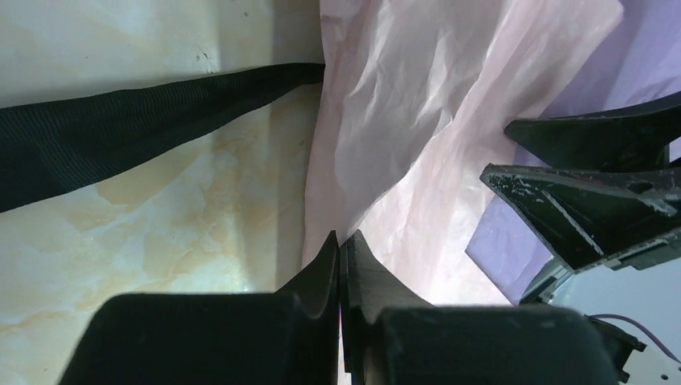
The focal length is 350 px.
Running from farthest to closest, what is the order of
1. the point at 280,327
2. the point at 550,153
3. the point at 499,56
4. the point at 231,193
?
the point at 550,153 > the point at 499,56 > the point at 231,193 > the point at 280,327

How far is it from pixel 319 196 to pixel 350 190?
2.5 cm

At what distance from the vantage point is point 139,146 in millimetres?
114

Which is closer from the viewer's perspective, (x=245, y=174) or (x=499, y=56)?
(x=245, y=174)

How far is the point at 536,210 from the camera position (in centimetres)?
21.3

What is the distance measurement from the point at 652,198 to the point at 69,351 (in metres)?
0.26

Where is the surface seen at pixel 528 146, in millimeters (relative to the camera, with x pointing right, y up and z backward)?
(134, 34, -253)

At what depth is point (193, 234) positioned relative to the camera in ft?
0.47

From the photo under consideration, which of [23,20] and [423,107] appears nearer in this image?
[23,20]

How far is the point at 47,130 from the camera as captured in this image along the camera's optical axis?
0.312ft

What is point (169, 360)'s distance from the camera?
30mm

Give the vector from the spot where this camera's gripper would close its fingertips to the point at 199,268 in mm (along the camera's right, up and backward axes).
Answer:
(-64, -14, -1)

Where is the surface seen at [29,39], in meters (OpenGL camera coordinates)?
(-0.084, 0.040, -0.091)

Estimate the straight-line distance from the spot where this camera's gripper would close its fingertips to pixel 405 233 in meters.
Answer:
0.10

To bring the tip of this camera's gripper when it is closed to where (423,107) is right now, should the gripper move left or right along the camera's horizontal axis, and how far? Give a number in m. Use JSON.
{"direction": "right", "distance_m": 0.029}

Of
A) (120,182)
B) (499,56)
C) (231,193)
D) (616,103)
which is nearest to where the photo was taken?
(120,182)

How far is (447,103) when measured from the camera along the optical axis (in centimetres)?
13.2

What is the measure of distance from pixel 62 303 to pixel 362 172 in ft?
0.38

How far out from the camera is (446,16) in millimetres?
122

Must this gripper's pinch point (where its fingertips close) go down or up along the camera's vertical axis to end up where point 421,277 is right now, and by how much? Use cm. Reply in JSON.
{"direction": "down", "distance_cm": 4.9}

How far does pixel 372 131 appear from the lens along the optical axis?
0.13 meters

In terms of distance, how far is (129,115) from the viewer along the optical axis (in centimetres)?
10.7

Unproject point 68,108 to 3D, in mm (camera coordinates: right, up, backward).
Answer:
(-78, 24, -97)

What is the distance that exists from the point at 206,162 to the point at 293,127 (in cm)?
4.0

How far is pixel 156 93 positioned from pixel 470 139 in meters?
0.20

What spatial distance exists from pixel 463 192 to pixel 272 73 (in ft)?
0.59
